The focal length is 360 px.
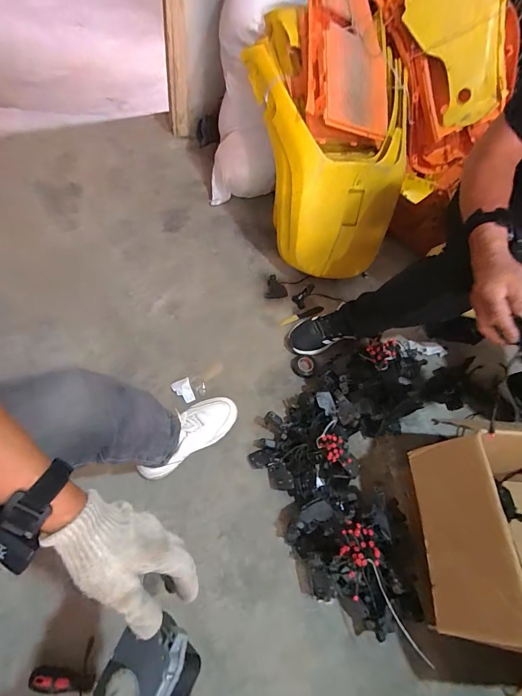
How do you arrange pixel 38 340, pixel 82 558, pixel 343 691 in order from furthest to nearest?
pixel 38 340
pixel 343 691
pixel 82 558

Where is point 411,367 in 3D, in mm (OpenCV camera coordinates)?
(413, 53, 1027)

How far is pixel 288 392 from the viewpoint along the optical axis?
967 mm

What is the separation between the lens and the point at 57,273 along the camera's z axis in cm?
104.0

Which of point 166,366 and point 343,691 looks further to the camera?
point 166,366

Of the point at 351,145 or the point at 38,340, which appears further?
the point at 351,145

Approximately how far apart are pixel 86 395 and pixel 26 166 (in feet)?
4.265

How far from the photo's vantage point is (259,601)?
0.732 meters

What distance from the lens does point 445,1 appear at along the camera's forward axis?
109.6 cm

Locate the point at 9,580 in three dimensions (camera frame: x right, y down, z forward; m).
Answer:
(-0.476, 0.434, 0.657)

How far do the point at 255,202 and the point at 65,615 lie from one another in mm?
1294

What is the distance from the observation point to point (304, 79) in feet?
3.249

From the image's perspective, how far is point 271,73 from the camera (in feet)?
3.386

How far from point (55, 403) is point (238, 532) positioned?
54.8 centimetres

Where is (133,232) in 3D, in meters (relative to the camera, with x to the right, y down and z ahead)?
(-0.436, -0.390, 1.162)

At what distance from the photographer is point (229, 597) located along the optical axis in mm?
735

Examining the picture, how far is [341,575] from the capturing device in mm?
748

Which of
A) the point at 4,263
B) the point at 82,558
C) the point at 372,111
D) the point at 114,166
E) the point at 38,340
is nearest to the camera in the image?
the point at 82,558

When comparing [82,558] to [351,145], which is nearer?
[82,558]

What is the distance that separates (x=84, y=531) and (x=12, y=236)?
44.51 inches

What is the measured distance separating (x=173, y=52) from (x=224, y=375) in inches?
56.91

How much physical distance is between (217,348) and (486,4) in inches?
52.23

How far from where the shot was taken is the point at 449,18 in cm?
110.1
